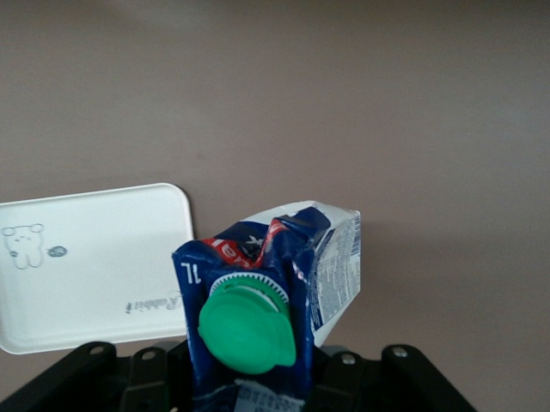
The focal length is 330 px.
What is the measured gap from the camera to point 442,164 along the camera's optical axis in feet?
1.55

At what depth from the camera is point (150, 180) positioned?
475mm

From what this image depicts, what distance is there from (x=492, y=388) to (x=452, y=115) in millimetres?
407

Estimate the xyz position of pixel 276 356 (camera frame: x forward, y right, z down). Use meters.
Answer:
(0.109, 0.000, 0.049)

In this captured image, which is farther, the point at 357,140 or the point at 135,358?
the point at 357,140

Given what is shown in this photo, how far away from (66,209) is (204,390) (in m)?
0.46

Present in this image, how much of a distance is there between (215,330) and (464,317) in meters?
0.49

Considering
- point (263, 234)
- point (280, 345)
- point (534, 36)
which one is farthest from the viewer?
point (534, 36)

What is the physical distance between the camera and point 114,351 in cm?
11.2

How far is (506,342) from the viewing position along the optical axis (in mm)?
486

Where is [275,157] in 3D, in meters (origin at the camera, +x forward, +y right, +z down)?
(0.472, -0.002, -0.071)

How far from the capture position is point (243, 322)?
10.8cm

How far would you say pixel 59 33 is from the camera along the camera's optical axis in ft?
1.52

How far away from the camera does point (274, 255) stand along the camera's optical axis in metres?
0.12

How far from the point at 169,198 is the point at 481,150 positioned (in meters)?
0.45

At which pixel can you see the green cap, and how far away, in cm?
(247, 329), 10.8 cm

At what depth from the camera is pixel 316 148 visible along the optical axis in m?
0.47

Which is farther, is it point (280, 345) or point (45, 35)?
point (45, 35)
